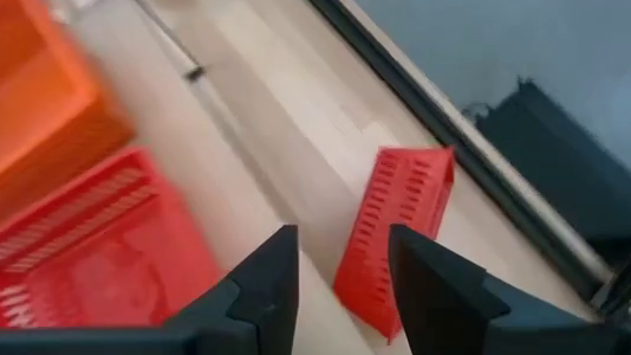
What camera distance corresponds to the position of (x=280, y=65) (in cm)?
43.0

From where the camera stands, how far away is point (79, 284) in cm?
25.9

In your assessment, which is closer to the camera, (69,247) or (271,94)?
(69,247)

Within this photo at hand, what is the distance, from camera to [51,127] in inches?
8.14

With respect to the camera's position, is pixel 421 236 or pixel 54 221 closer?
pixel 421 236

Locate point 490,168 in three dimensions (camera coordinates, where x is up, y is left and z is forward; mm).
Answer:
(9, -171, 374)

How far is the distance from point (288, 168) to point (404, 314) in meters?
0.318

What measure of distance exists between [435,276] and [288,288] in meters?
0.030

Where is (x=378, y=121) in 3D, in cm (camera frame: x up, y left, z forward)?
(5.9, -6.6, 40.4)

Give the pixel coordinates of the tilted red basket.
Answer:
(390, 197)

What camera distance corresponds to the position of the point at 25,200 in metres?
0.239

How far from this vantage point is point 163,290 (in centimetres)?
25.0

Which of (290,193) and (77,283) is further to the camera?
(290,193)

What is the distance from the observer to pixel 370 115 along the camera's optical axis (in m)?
0.406

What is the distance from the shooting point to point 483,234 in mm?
370

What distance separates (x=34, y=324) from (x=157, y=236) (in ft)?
0.344

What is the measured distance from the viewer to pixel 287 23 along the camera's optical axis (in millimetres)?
438

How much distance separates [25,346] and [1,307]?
287mm
